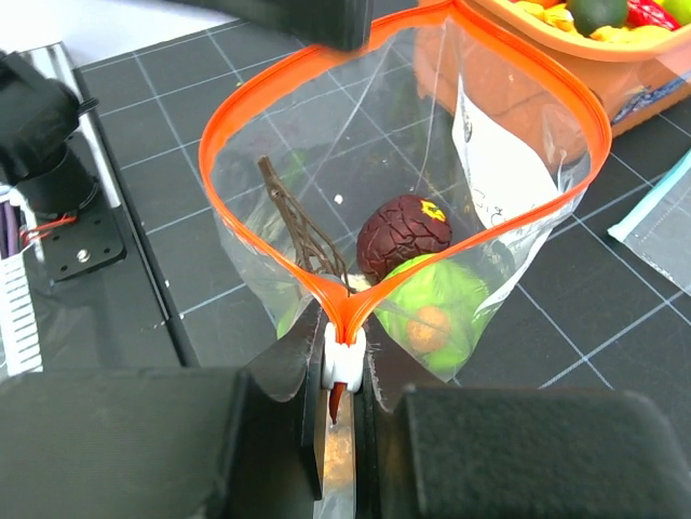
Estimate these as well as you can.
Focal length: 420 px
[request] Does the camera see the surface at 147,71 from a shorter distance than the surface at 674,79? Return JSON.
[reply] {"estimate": false}
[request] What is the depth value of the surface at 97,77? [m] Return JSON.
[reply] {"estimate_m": 0.561}
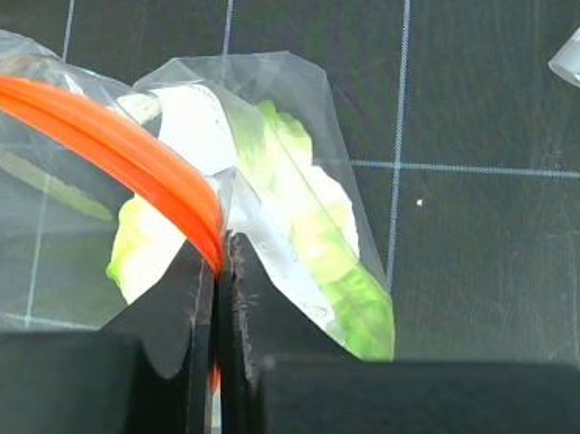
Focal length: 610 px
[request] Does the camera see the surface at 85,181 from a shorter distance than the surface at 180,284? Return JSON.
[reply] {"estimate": false}
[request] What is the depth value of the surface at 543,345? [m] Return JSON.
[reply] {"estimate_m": 0.321}
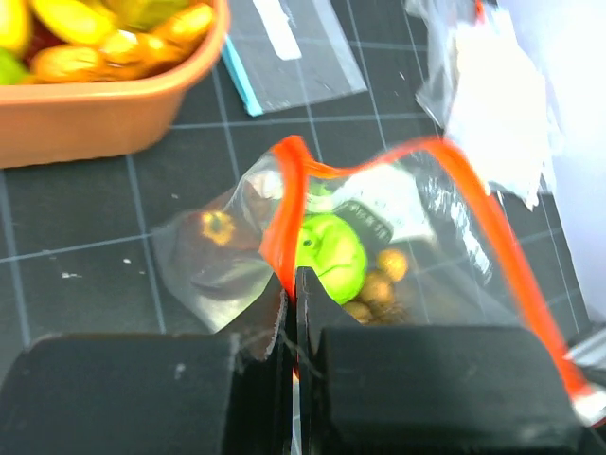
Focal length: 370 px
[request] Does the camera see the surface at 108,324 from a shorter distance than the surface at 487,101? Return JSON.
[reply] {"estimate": true}
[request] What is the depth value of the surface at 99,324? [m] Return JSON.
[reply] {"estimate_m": 0.328}
